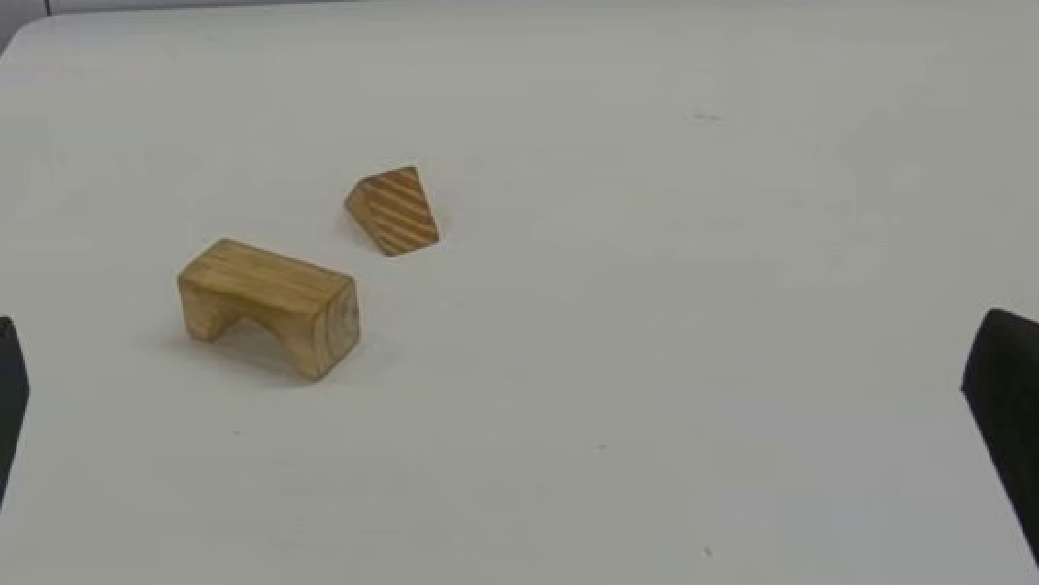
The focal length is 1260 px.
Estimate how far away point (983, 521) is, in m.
0.40
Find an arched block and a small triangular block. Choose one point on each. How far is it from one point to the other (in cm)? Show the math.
Arched block: at (270, 304), depth ≈ 44.7 cm
Small triangular block: at (393, 210), depth ≈ 52.0 cm
Difference in the image plane ≈ 6.1 cm
Depth difference = 52.0 - 44.7 = 7.3 cm
Total distance = √(difference in the image plane² + depth difference²) = √(6.1² + 7.3²) = 9.5 cm
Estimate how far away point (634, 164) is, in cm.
56.5
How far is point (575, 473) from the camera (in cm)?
41.8
